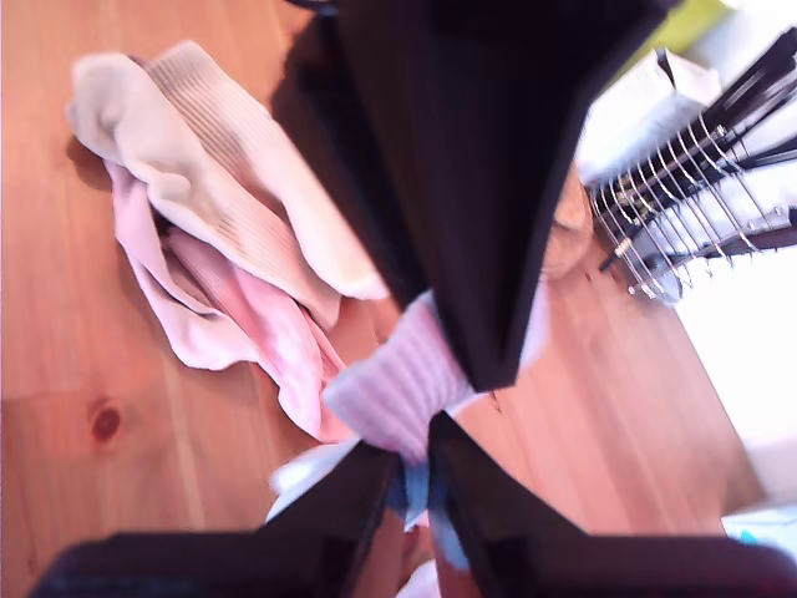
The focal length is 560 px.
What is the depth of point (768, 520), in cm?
49.6
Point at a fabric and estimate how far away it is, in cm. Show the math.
Location: (237, 130)
Edge pixels: (169, 50), (376, 298)
Apparent size = √((376 - 169)² + (298 - 50)²) = 323 px
Real size ≈ 21.0 cm
Depth = focal length × real size / apparent size = 560 × 21.0 / 323 = 36.4 cm
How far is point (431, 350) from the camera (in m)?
0.112
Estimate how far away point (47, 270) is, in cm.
30.6
